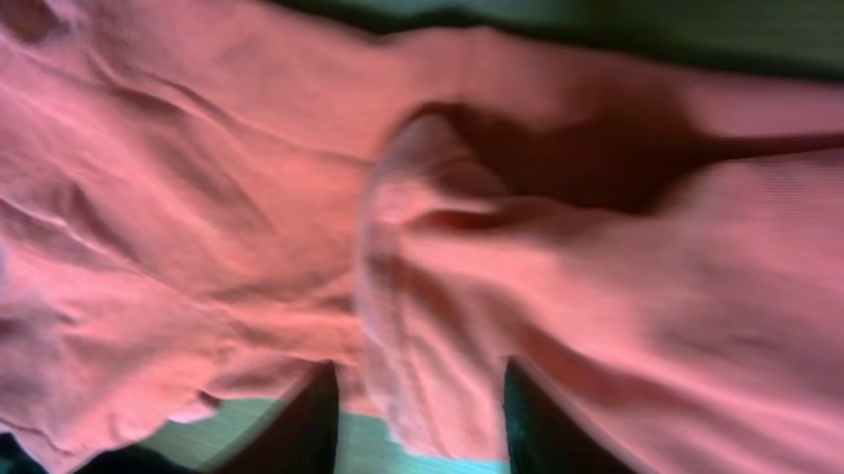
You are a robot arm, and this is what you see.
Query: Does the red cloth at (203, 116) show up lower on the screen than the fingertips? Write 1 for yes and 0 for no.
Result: 0.
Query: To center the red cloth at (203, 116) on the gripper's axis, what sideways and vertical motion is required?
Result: Move the gripper 8.4 cm left and 4.4 cm up.
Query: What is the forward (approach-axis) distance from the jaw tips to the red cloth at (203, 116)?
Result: About 9.7 cm, forward only.
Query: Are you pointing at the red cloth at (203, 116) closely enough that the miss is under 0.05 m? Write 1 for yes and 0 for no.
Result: 0
